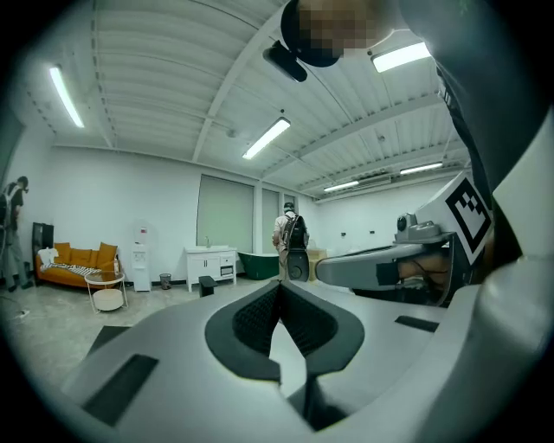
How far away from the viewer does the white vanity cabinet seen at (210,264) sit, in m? 2.515
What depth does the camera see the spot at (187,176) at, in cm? 280.4
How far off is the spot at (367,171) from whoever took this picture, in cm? 332.9
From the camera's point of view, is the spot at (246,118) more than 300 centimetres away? no
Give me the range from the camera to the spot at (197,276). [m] 2.299
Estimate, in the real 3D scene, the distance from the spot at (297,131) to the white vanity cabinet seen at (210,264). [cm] 326.1
